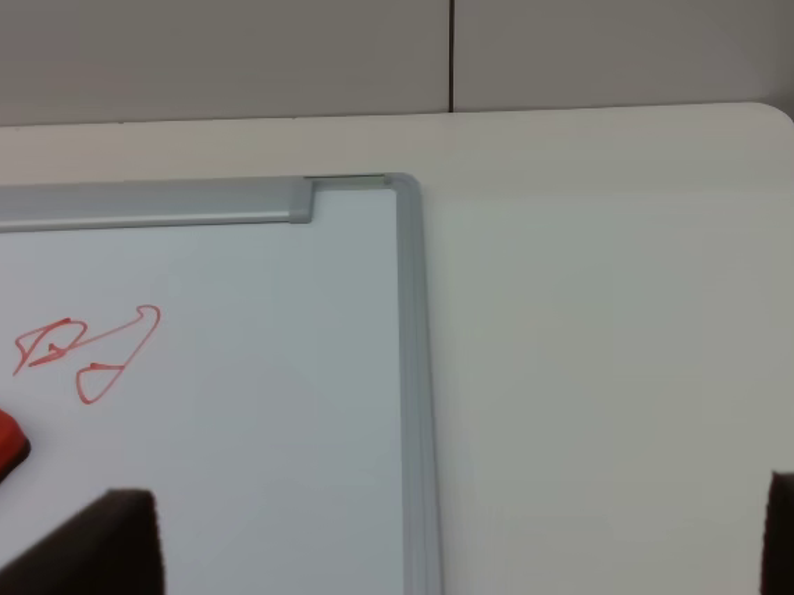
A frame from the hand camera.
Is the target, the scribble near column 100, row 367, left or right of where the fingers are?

To line up with the scribble near column 100, row 367, the gripper must shift left.

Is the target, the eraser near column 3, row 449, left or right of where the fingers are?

To line up with the eraser near column 3, row 449, the gripper must shift left.

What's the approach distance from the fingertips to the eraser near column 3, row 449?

Along the gripper's pointing direction, the eraser near column 3, row 449 lies ahead of the fingertips by 27.8 cm.

